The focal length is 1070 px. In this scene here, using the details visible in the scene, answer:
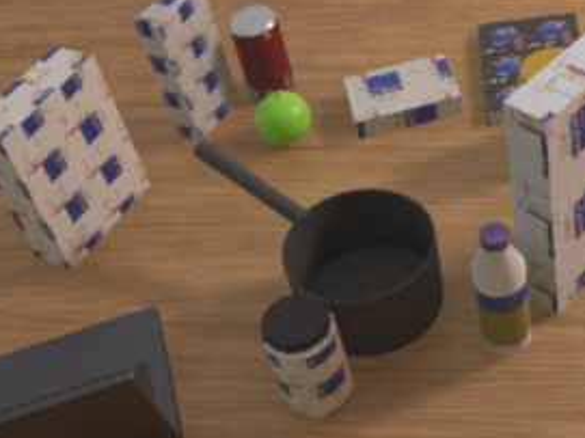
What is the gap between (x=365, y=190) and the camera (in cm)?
121.4

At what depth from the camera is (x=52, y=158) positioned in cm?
129.3

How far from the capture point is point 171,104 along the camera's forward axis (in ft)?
4.826

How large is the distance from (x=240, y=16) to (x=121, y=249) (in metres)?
0.353

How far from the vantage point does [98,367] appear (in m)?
1.227

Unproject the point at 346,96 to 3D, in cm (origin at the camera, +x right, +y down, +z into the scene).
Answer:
(7.6, -17.0, 148.9)

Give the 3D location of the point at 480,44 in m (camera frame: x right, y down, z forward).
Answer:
(0.263, -0.245, 1.488)

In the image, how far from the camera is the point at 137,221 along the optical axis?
1406 millimetres

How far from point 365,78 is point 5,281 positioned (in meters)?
0.533

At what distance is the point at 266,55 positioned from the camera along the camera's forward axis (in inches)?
57.44

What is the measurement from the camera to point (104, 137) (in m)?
1.357

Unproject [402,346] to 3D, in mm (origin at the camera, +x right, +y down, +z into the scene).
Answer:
(120, 139, 1162)

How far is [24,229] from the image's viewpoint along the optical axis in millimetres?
1356

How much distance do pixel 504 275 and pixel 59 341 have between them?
53.3cm

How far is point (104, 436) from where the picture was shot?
105.4 centimetres
